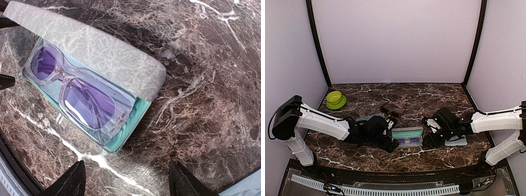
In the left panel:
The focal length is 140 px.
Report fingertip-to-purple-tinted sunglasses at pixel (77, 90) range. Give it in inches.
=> 2.9
